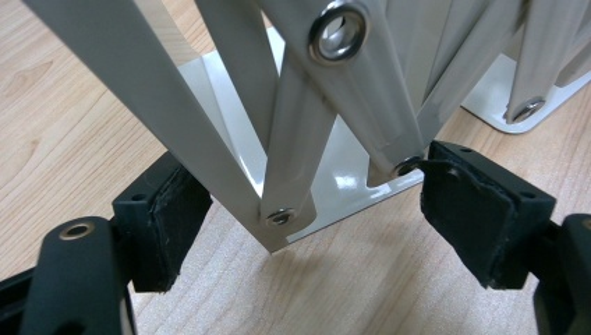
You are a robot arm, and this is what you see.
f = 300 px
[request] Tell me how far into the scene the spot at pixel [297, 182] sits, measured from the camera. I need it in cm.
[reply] It's roughly 7.4 cm from the lens.
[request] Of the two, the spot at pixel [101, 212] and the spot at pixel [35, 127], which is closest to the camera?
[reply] It's the spot at pixel [101, 212].
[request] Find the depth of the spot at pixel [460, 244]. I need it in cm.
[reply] Close to 8.1 cm.
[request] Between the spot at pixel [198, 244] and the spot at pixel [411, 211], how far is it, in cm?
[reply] Just about 9.0 cm.
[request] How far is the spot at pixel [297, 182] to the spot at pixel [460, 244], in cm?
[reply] My estimate is 4.8 cm.
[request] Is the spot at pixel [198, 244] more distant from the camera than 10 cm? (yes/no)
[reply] Yes
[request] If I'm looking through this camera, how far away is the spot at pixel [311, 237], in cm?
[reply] About 12.3 cm from the camera.
